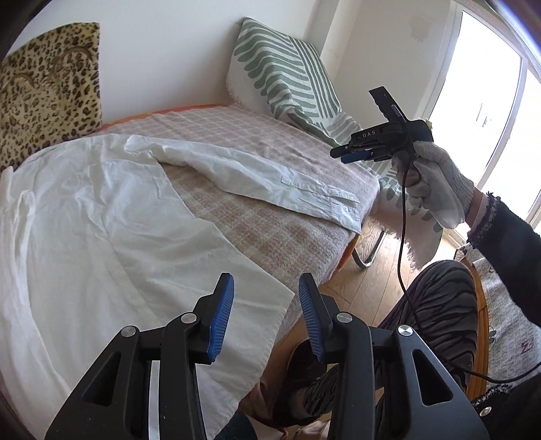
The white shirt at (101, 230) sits 17 cm from the camera.
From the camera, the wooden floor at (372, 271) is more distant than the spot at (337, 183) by 36 cm.
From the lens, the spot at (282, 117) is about 62 cm away.
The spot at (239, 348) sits 14 cm from the camera.
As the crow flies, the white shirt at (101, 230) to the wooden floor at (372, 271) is 86 cm.
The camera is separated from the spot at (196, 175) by 28 cm.
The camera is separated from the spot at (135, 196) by 22 cm.
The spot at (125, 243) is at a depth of 18 cm.
